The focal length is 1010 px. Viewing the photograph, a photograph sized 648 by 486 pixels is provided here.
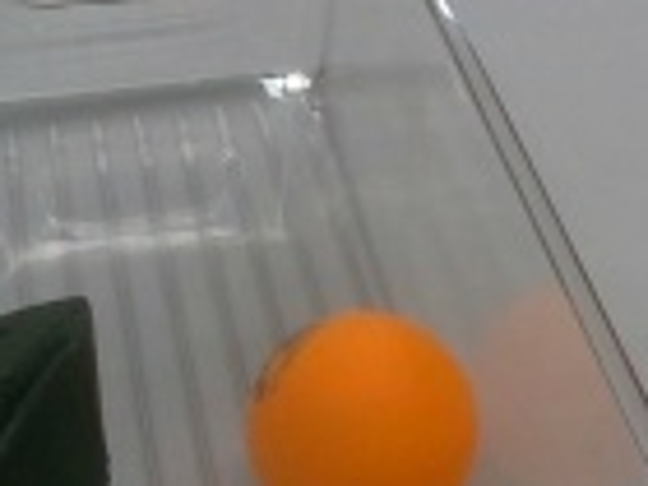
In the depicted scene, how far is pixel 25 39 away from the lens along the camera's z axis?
239 mm

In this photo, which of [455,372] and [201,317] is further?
[201,317]

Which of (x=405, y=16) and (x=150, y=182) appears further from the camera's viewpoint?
(x=150, y=182)

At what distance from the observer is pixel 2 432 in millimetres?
78

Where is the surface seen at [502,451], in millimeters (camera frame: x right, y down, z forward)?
(36, 42, 200)

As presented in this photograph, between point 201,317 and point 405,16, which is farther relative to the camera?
point 201,317

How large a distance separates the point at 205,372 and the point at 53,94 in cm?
8.8

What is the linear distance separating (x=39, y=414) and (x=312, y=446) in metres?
0.09

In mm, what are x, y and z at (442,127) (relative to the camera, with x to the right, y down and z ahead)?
(30, -29, 257)

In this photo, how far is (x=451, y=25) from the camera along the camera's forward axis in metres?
0.17

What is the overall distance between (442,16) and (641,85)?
12.3cm

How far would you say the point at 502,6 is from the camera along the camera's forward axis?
29.1cm

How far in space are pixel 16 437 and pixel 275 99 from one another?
0.617 feet

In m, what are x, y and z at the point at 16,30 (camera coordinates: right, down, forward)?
(-0.070, -0.049, 0.238)

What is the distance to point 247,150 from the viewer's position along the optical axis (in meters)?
0.25

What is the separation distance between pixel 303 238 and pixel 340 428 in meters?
0.08

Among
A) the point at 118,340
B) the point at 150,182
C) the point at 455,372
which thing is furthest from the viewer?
the point at 150,182

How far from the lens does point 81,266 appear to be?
0.22 metres

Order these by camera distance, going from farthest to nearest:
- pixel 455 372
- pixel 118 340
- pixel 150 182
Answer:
pixel 150 182 > pixel 118 340 > pixel 455 372

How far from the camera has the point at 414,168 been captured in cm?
24.8

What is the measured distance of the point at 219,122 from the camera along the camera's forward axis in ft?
0.83

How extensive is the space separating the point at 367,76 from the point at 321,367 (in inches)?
4.68

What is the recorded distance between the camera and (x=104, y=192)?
0.776ft
